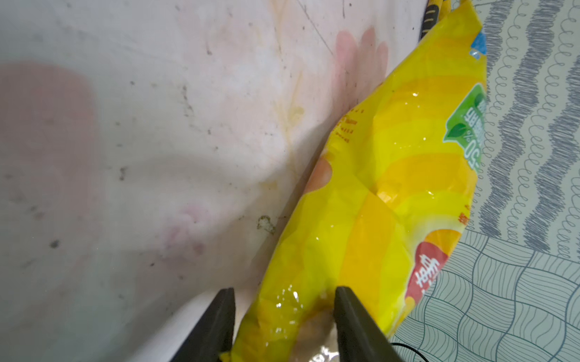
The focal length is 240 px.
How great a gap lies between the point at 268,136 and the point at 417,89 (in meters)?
0.084

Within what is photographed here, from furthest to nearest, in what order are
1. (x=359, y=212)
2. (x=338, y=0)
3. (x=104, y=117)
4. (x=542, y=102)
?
1. (x=542, y=102)
2. (x=338, y=0)
3. (x=359, y=212)
4. (x=104, y=117)

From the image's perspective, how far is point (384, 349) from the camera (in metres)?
0.066

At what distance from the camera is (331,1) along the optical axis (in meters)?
0.128

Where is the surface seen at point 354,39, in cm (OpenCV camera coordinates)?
(4.3, -9.1, 15.7)

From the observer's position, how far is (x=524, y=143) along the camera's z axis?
36.1cm

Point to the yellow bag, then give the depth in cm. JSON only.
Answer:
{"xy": [390, 181], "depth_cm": 12.0}

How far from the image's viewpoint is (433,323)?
0.478 m

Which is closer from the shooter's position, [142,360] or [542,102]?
[142,360]

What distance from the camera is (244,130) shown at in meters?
0.102

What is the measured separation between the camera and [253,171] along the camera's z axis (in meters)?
0.112

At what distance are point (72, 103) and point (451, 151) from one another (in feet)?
0.520

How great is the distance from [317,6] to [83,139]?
119 millimetres

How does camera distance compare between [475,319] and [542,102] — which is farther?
[475,319]

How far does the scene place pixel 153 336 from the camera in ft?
0.297

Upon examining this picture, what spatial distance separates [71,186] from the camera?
0.061 m

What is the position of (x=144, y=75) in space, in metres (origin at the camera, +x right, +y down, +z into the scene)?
(-0.043, -0.029, 0.068)

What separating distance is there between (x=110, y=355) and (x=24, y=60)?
0.276 ft
